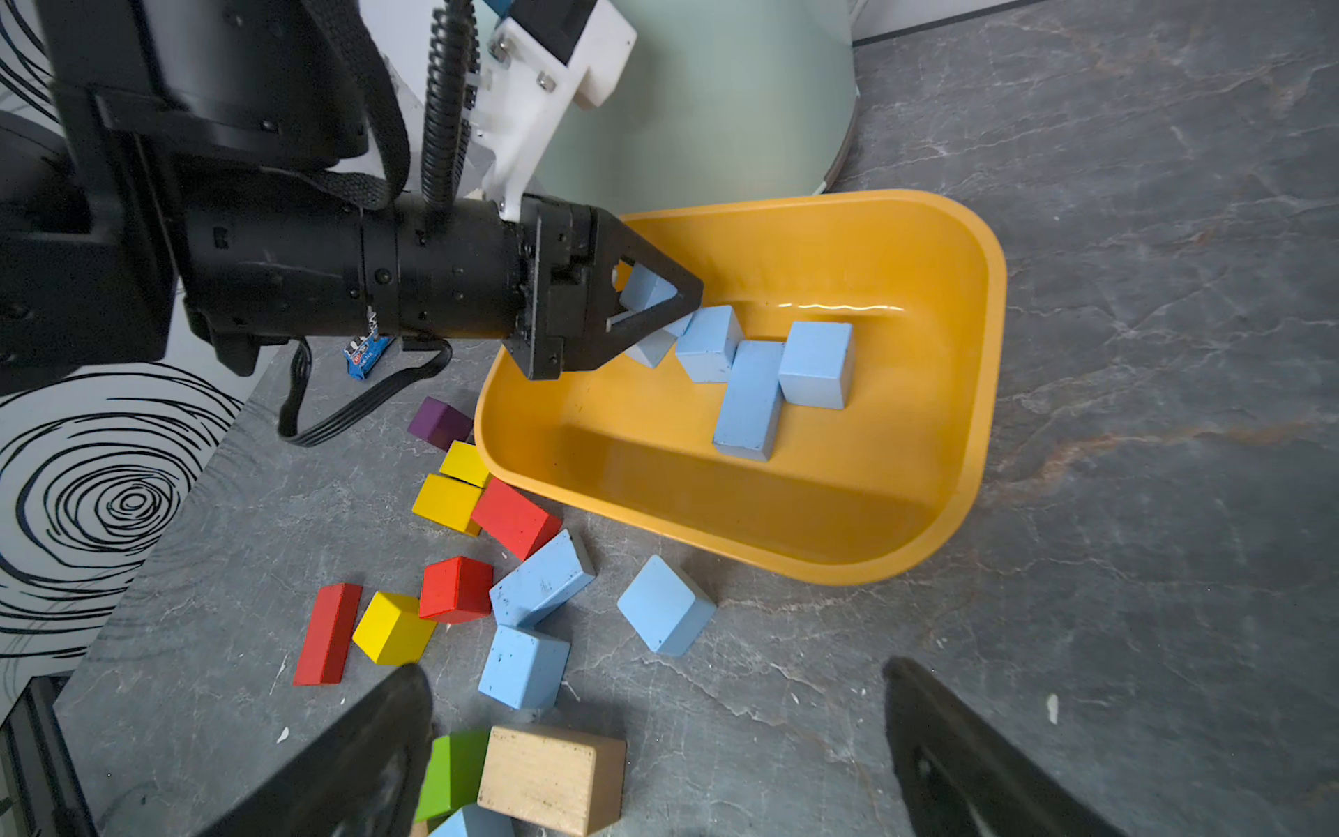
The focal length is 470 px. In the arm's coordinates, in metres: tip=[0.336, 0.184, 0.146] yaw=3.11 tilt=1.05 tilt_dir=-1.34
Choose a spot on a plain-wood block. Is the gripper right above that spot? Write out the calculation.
Plain-wood block: pixel (551, 782)
Spot straight below the gripper: (790, 700)
Offset right in the image ≈ -0.102 m
Offset up in the image ≈ -0.029 m
Image right, in the arm's axes = (cos(yaw), sin(yaw)) = (cos(3.11), sin(3.11)) = (-1.000, 0.032)
Image up, in the arm's axes = (-sin(yaw), cos(yaw)) = (-0.032, -1.000)
Move = offset right * image right + offset up * image up = -0.102 * (-1.000, 0.032) + (-0.029) * (-0.032, -1.000) = (0.103, 0.026) m
Target = tip + move = (0.336, 0.184) + (0.103, 0.026) = (0.439, 0.210) m
Distance to move = sqrt(0.103^2 + 0.026^2) = 0.106 m
Lined up (within 0.02 m)? 0.106 >= 0.02, so no
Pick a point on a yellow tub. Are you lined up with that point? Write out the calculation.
Yellow tub: pixel (862, 495)
Spot straight below the gripper: (790, 700)
Offset right in the image ≈ 0.046 m
Offset up in the image ≈ 0.077 m
Image right, in the arm's axes = (cos(yaw), sin(yaw)) = (cos(3.11), sin(3.11)) = (-1.000, 0.032)
Image up, in the arm's axes = (-sin(yaw), cos(yaw)) = (-0.032, -1.000)
Move = offset right * image right + offset up * image up = 0.046 * (-1.000, 0.032) + 0.077 * (-0.032, -1.000) = (-0.048, -0.076) m
Target = tip + move = (0.336, 0.184) + (-0.048, -0.076) = (0.288, 0.108) m
Distance to move = sqrt((-0.048)^2 + (-0.076)^2) = 0.090 m
Lined up (within 0.02 m)? 0.090 >= 0.02, so no
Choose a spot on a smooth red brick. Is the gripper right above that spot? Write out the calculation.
Smooth red brick: pixel (323, 658)
Spot straight below the gripper: (790, 700)
Offset right in the image ≈ -0.303 m
Offset up in the image ≈ 0.023 m
Image right, in the arm's axes = (cos(yaw), sin(yaw)) = (cos(3.11), sin(3.11)) = (-1.000, 0.032)
Image up, in the arm's axes = (-sin(yaw), cos(yaw)) = (-0.032, -1.000)
Move = offset right * image right + offset up * image up = -0.303 * (-1.000, 0.032) + 0.023 * (-0.032, -1.000) = (0.302, -0.033) m
Target = tip + move = (0.336, 0.184) + (0.302, -0.033) = (0.638, 0.151) m
Distance to move = sqrt(0.302^2 + (-0.033)^2) = 0.304 m
Lined up (within 0.02 m)? 0.304 >= 0.02, so no
